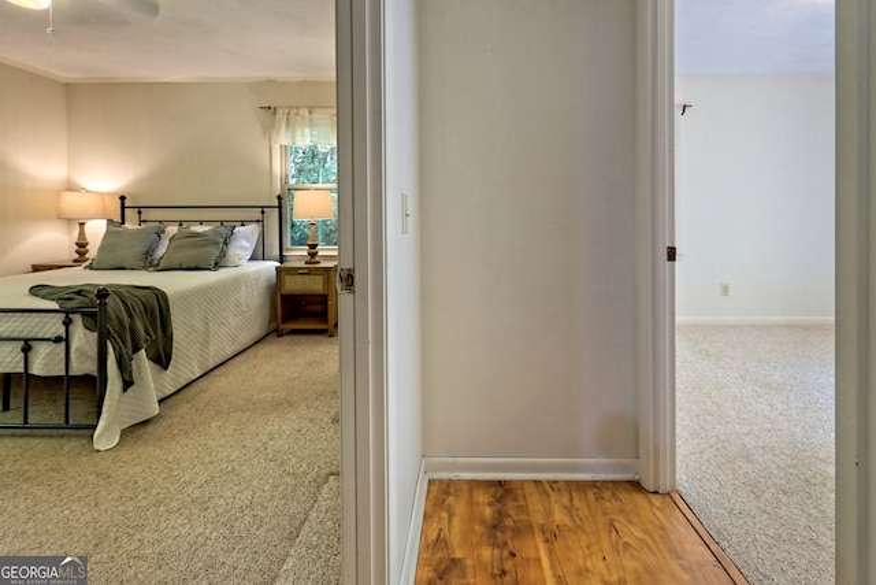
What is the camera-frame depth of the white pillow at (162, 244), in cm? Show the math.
Edge pixels: (173, 226), (151, 266)
True size parallel to the image plane ≈ 37.8 cm
Size in the image = √((173 − 151)² + (266 − 226)²) = 46 px
Focal length ≈ 490 px
Depth = focal length × true size ÷ size in the image = 490 × 37.8 ÷ 46 = 402.7 cm
